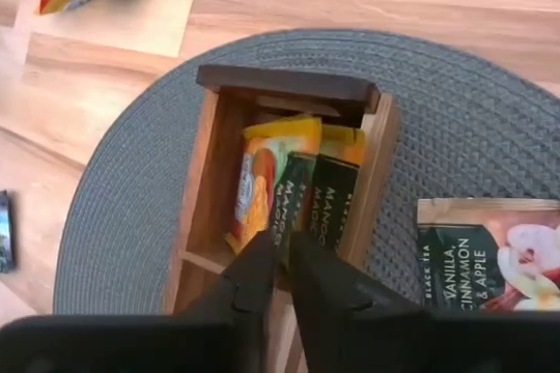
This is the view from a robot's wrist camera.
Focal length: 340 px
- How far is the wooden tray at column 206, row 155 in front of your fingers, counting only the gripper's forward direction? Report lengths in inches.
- 2.0 inches forward.
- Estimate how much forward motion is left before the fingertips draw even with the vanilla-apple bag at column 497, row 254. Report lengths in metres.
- Estimated 0.022 metres.
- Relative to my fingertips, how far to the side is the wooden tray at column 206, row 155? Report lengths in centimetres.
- It's 3.0 centimetres left.
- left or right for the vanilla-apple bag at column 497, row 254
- Right, I think.
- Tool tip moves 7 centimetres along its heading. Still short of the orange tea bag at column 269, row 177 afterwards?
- No.
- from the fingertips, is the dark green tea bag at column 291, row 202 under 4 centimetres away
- Yes.
